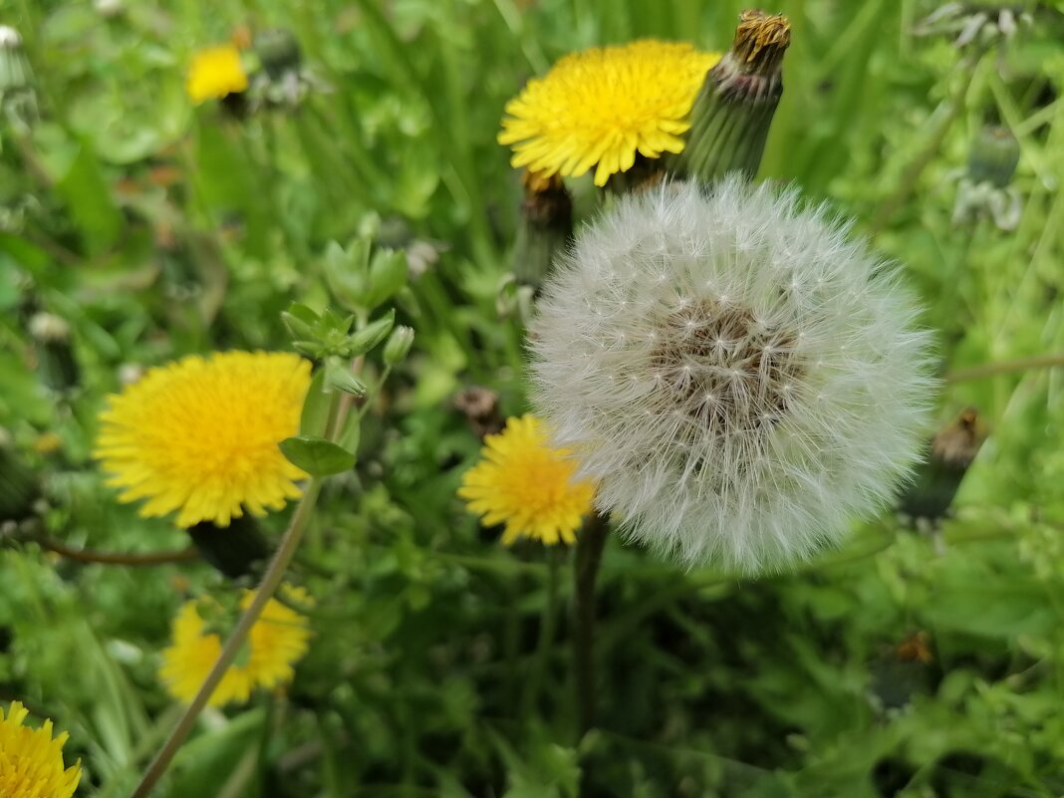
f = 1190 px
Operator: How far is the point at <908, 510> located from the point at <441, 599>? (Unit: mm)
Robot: 87 mm
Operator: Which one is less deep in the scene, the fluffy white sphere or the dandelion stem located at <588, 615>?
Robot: the fluffy white sphere
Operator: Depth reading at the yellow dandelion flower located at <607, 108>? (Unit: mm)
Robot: 165 mm
